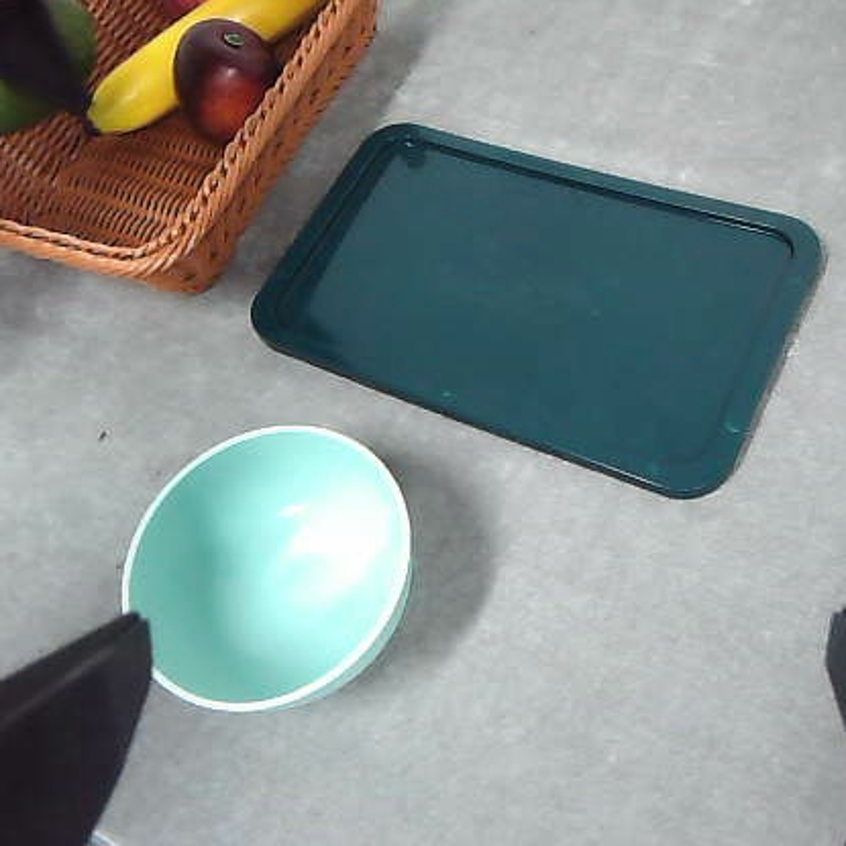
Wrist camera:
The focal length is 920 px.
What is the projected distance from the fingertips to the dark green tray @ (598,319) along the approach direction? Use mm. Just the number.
344
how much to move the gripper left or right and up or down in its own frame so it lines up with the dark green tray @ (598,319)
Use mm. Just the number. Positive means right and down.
(55, 48)
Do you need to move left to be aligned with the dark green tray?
Nope.
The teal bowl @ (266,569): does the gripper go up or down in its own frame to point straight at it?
down
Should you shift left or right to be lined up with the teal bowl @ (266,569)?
left
